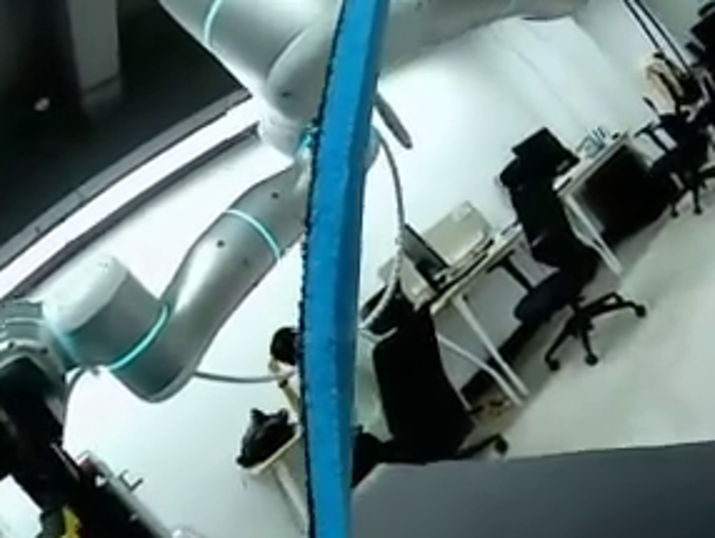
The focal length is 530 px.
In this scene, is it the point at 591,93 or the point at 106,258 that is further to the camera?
the point at 591,93

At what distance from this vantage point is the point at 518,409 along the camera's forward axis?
9.303 ft

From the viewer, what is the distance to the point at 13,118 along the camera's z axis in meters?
2.66

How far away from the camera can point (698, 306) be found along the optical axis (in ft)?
7.35

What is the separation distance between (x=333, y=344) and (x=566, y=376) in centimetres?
296.1

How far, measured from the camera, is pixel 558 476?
0.46m

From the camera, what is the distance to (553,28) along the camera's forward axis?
15.154ft

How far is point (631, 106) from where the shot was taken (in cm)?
450.2

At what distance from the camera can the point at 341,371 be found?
0.07m

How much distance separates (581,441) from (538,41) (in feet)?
13.19

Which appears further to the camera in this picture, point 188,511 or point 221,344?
point 221,344

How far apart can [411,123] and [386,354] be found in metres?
2.59

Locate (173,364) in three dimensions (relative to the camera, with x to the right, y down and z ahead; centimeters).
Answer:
(-20.9, 10.3, 56.9)

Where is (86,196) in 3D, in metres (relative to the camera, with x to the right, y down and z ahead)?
(-1.578, -0.494, 2.826)

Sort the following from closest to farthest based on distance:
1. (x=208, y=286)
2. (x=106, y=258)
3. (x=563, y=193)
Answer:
1. (x=106, y=258)
2. (x=208, y=286)
3. (x=563, y=193)

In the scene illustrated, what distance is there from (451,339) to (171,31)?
109.44 inches

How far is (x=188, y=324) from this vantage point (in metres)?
0.59

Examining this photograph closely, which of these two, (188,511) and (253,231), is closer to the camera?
(253,231)

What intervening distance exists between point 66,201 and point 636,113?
15.798 feet

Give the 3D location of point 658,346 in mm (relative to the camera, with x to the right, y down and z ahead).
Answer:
(1433, 301, 2204)

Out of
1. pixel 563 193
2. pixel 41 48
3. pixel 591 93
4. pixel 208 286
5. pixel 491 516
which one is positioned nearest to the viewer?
pixel 491 516

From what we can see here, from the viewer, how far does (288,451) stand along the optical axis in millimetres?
2643

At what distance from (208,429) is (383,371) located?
1.36 meters
